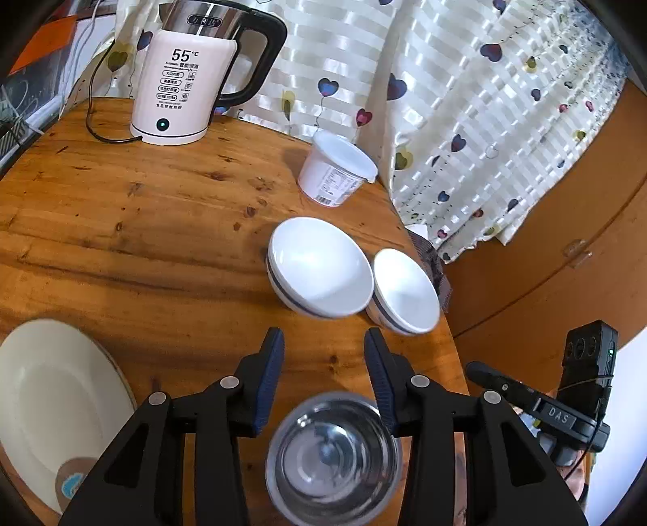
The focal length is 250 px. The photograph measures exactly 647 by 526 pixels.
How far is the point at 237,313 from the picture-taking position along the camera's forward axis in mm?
225

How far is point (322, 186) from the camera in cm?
36.5

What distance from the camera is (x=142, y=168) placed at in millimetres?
248

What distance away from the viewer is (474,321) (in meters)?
0.901

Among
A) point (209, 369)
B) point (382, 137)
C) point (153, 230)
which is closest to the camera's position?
point (209, 369)

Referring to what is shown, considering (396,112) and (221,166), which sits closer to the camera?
(221,166)

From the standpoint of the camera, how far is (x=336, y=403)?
7.48 inches

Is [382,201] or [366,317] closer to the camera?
[366,317]

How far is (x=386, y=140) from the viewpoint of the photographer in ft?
1.639

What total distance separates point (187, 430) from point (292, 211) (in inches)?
12.68

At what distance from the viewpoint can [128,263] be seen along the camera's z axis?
18.6cm

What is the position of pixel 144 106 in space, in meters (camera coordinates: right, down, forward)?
(-0.256, -0.239, 0.228)

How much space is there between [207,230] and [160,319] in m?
0.116

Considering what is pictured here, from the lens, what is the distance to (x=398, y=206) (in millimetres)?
749

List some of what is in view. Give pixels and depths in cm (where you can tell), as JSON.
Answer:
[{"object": "plate", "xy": [52, 404]}, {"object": "steel bowl", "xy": [334, 456], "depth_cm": 17.8}]

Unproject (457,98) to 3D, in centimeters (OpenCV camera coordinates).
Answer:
(32.5, -41.5, 42.4)

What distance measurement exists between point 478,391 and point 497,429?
1097 mm

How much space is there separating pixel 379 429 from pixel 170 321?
207 mm
